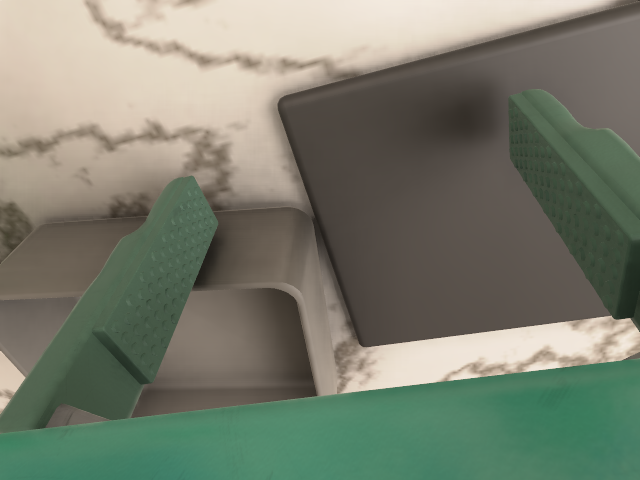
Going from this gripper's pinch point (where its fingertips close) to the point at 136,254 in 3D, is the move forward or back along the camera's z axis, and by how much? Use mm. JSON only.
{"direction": "back", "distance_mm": 28}

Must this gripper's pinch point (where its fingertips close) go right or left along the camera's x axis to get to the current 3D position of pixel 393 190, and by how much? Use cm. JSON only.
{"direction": "right", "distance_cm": 2.0}

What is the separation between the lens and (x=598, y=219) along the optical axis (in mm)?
82

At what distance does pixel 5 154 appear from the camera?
0.569ft

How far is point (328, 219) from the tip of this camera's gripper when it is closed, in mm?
35

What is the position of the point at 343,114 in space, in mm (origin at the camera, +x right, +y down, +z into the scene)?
(8, -44, 147)

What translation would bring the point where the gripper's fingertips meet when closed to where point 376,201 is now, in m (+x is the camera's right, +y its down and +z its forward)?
(0.014, 0.009, 0.024)

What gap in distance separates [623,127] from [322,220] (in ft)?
0.365

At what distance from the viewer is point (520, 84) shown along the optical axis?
5.41 inches

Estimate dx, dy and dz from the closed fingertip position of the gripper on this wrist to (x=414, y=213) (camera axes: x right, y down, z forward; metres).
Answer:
(0.029, 0.014, 0.027)

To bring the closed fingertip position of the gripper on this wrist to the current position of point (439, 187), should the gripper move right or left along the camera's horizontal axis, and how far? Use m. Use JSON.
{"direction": "right", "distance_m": 0.037}

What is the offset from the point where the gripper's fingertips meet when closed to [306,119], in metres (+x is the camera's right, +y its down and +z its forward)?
(-0.014, -0.018, 0.005)

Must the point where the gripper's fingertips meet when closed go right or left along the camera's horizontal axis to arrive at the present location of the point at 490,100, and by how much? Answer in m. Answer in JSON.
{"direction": "right", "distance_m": 0.048}

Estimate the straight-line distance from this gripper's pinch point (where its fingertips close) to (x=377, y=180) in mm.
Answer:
23

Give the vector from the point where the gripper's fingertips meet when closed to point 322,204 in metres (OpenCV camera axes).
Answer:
(-0.008, 0.010, 0.027)

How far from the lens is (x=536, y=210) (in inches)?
6.56

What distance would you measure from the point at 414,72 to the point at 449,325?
0.126 m

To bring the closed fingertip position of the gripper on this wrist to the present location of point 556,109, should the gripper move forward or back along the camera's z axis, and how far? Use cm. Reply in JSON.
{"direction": "back", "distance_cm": 3.3}

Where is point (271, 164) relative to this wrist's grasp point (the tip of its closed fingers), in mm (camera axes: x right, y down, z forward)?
(-28, -6, 26)

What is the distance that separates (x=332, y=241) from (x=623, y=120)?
11.2 cm
